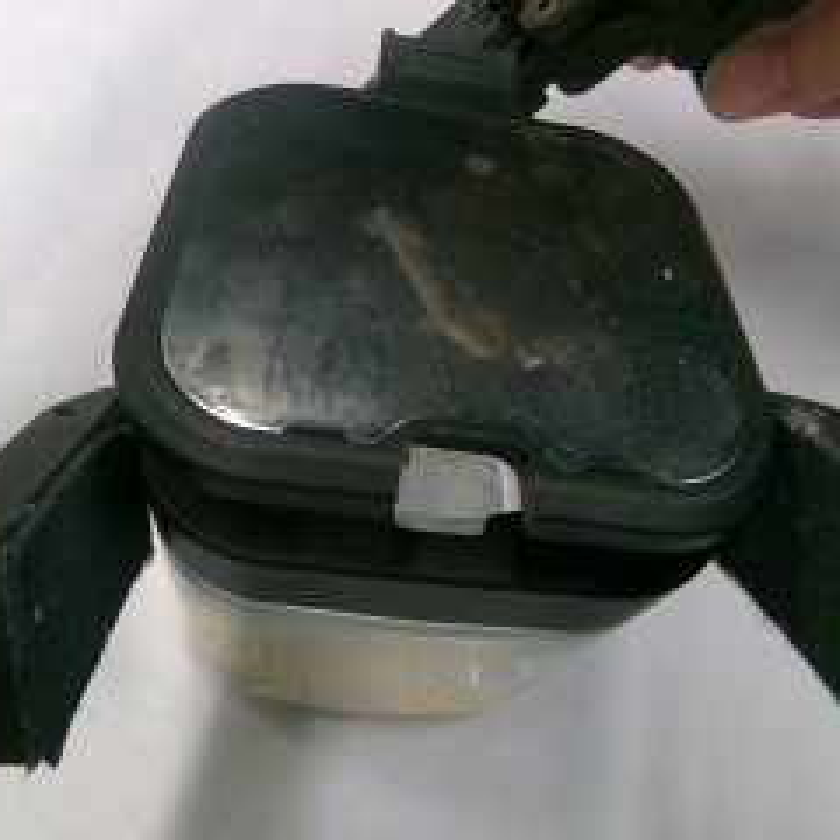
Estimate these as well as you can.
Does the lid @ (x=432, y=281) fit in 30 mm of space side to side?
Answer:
no
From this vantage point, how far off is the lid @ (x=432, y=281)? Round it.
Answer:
About 9 cm from the camera.
